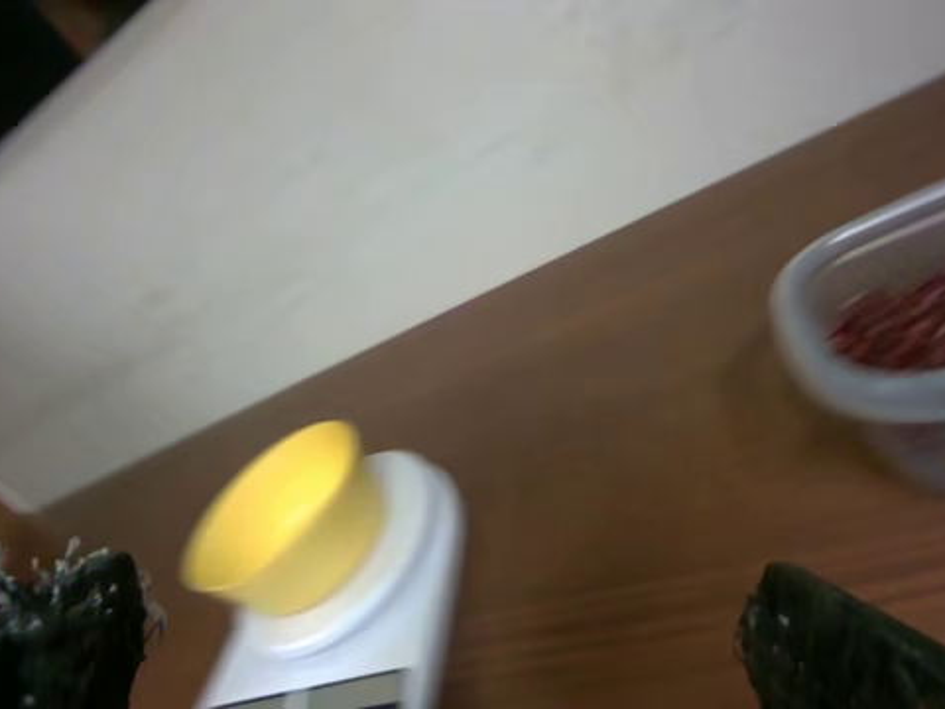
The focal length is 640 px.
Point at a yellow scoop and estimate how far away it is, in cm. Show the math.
Location: (315, 534)
Opposite edges: (223, 596), (361, 458)
Size in pixels = sqrt((361 - 223)**2 + (596 - 458)**2) = 195 px
True size ~ 9.7 cm
Distance from the camera = focal length * true size / size in pixels = 640 * 9.7 / 195 = 31.8 cm
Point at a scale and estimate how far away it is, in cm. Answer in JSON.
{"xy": [347, 652], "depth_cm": 32.3}
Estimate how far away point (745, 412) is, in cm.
33.3
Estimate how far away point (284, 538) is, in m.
0.41
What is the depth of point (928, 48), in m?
0.48
